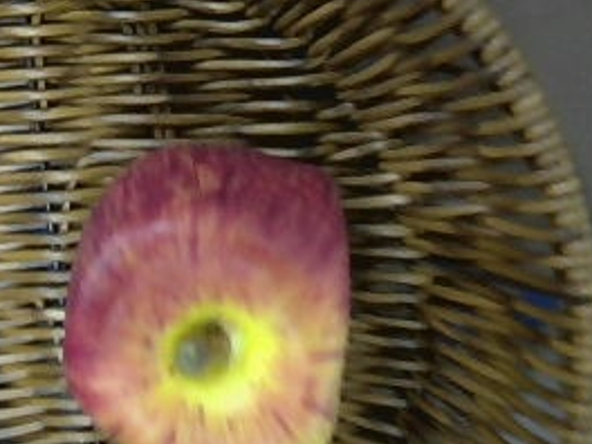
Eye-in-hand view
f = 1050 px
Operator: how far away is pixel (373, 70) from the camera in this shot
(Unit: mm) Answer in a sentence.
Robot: In this image, the depth of pixel (373, 70) is roughly 257 mm.
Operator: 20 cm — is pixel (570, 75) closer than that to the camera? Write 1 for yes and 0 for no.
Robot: 0
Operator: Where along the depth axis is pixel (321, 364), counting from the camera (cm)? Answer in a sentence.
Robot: The z-distance from the camera to pixel (321, 364) is 22.2 cm.
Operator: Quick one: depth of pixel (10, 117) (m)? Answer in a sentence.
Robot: In camera coordinates, pixel (10, 117) has a depth of 0.272 m.
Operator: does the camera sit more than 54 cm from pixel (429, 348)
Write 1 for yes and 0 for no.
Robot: 0
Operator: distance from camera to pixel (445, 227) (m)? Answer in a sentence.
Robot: From the viewpoint of this photo, pixel (445, 227) is 0.268 m away.
